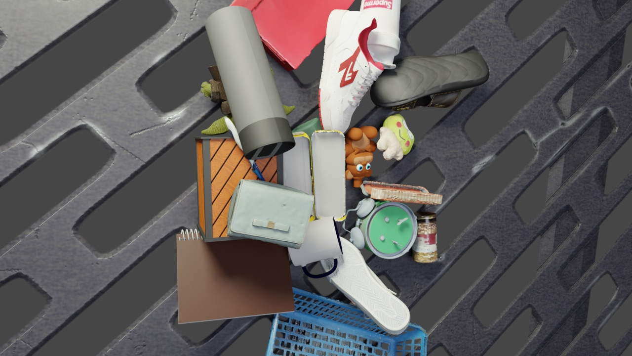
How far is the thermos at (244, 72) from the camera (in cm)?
73.2
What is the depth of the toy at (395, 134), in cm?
96.0
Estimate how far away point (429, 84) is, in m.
0.94
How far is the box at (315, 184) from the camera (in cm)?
87.9
